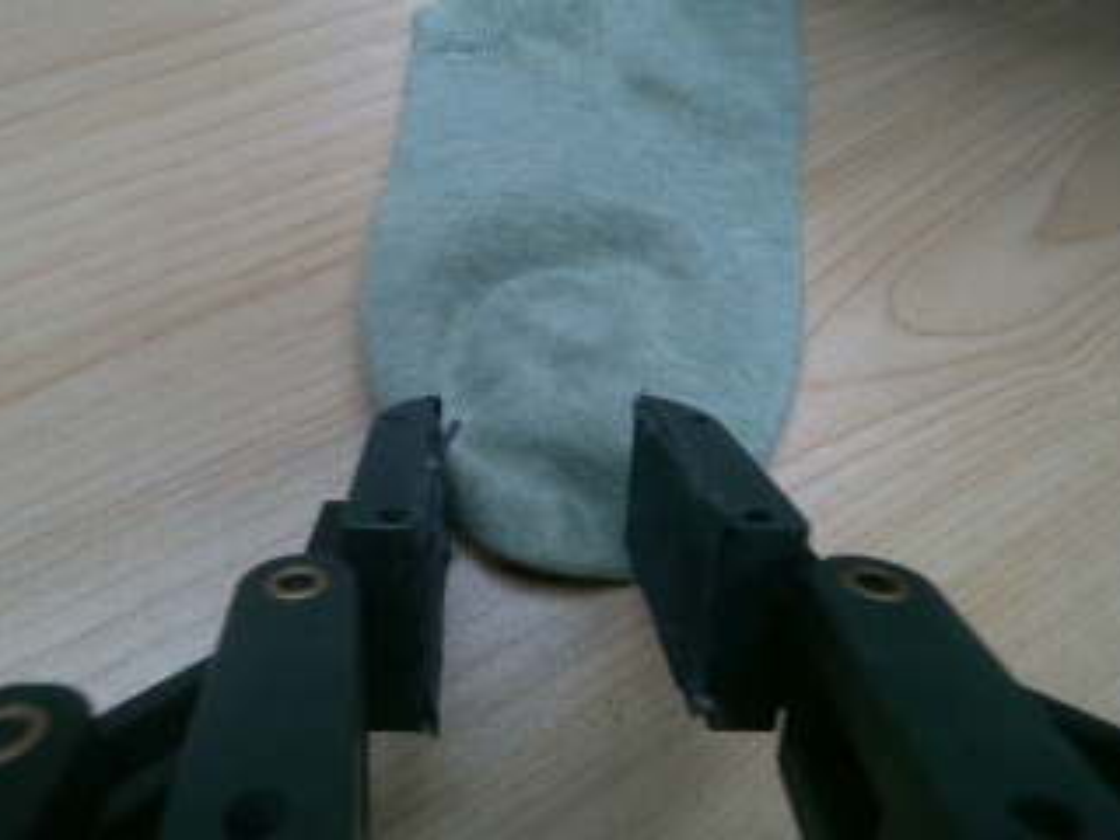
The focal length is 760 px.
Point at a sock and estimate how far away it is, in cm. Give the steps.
Pixel: (586, 271)
Edges: (365, 288), (799, 288)
Size in the image = 799 - 365 = 434 px
Physical size ≈ 8.0 cm
Distance = focal length * physical size / size in the image = 760 * 8.0 / 434 = 14.0 cm
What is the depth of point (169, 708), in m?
0.065
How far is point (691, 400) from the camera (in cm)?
10.7
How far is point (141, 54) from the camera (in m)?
0.162
